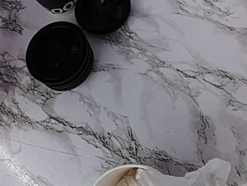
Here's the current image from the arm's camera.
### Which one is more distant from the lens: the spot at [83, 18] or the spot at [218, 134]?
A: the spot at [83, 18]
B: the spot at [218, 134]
A

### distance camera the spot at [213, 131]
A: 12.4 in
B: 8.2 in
A

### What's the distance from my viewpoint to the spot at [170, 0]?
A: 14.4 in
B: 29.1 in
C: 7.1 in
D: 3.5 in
A

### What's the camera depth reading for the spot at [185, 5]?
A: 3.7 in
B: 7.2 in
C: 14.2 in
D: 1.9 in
C

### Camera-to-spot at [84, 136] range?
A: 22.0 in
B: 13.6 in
B

